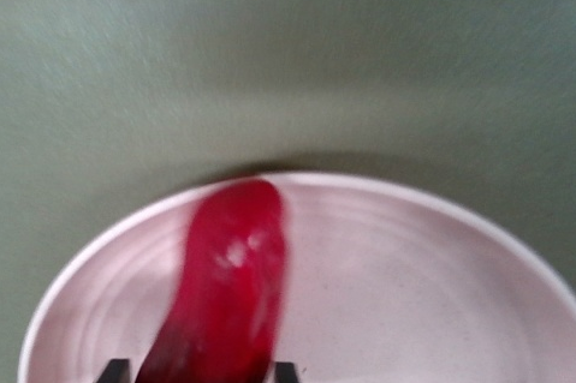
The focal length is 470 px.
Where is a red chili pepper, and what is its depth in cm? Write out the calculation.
Position in the image: (206, 365)
Opposite edges: (158, 336), (272, 352)
Span in pixels = sqrt((272 - 158)^2 + (352 - 336)^2) = 115 px
Physical span ≈ 3.5 cm
Distance = focal length * physical span / span in pixels = 470 * 3.5 / 115 = 14.3 cm
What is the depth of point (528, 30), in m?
0.131
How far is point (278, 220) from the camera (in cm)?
13.1
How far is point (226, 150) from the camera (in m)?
0.154
